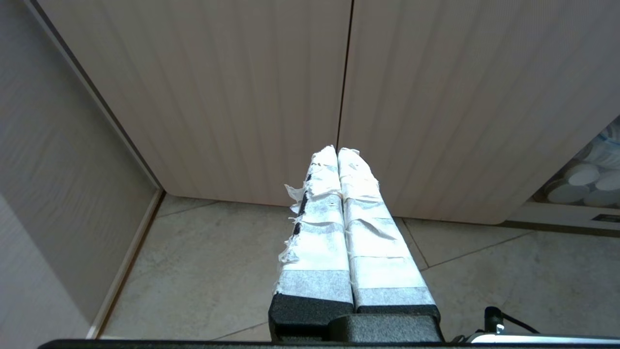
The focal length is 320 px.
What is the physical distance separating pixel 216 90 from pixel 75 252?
0.415 metres

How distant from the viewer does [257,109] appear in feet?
1.759

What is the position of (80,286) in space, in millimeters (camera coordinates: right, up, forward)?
(-447, -208, 616)

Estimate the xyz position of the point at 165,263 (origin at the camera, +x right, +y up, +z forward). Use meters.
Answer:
(-0.347, -0.202, 0.765)

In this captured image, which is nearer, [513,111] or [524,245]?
[513,111]

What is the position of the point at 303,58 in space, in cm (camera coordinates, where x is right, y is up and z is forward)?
(-0.8, 17.1, 44.4)

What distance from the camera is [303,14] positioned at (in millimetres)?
393

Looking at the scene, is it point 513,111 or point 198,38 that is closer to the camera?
point 198,38

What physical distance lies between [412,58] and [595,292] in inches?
29.03

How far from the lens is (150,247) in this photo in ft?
2.589

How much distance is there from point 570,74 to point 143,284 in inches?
35.03

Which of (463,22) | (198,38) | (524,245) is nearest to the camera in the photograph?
(463,22)

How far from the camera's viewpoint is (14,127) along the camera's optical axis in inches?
18.03

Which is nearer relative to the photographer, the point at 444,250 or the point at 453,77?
the point at 453,77

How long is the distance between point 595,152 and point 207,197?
857mm

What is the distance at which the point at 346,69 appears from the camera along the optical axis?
0.456 m

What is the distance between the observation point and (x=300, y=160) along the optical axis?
64.2 centimetres

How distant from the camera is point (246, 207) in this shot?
0.862 meters

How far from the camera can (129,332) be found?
0.676 m

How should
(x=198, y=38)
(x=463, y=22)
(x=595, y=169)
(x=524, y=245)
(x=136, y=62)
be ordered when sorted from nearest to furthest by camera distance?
(x=463, y=22), (x=198, y=38), (x=136, y=62), (x=595, y=169), (x=524, y=245)

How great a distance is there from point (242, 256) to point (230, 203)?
0.160 m

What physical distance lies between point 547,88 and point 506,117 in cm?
6.5

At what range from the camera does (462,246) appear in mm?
795
